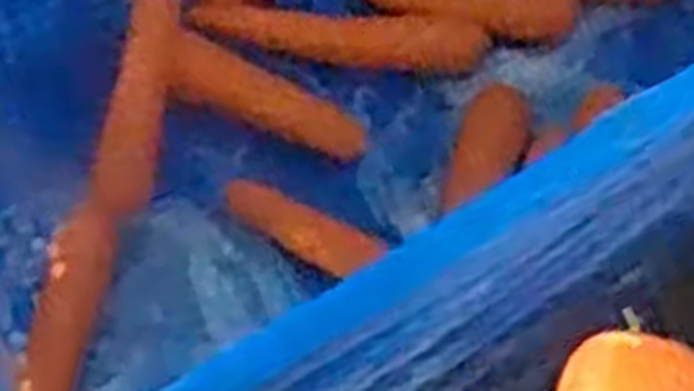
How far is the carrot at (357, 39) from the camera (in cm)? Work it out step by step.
Endpoints: (192, 24), (490, 44)
Actual size ≈ 17.8 cm
Size in the image = √((490 - 192)² + (44 - 24)²) = 299 px
Focal length ≈ 1440 px
Distance = focal length · actual size / size in the image = 1440 · 17.8 / 299 = 85.7 cm
